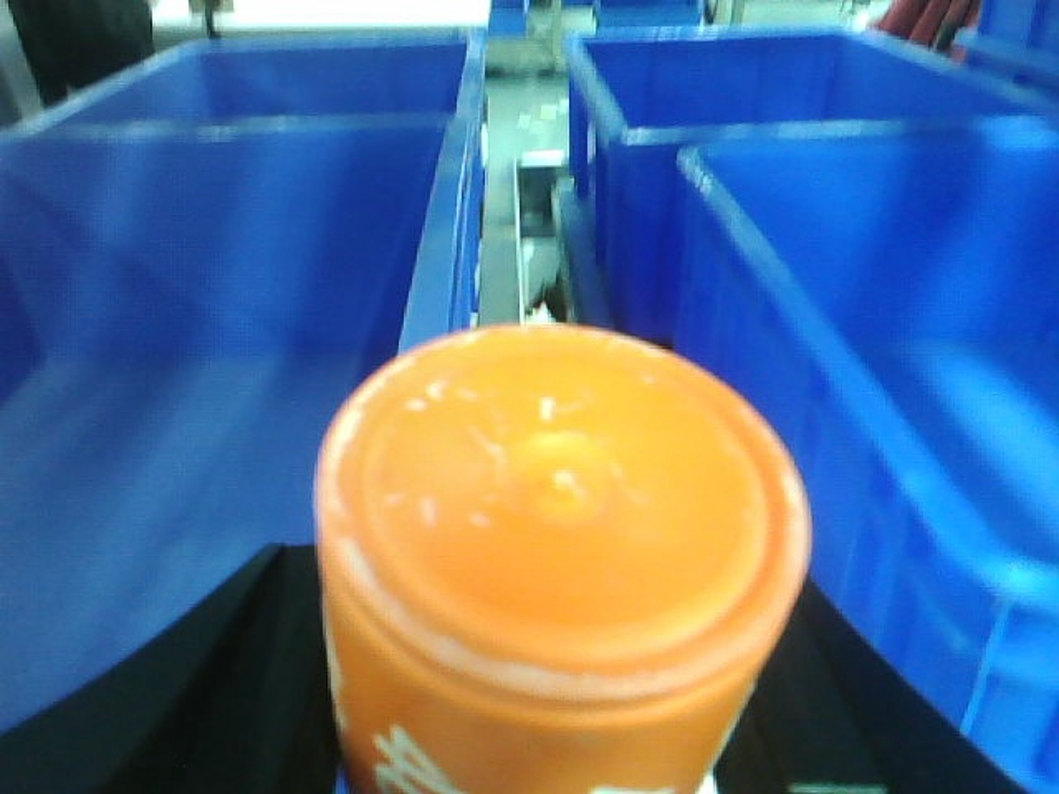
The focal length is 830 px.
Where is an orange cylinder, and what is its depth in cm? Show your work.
Location: (561, 530)
Edges: (318, 559), (808, 559)
Size in the image = 808 - 318 = 490 px
Actual size ≈ 4.7 cm
Depth = focal length * actual size / size in the image = 830 * 4.7 / 490 = 8.0 cm
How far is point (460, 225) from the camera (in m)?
0.427
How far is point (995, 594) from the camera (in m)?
0.201
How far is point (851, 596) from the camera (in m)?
0.285
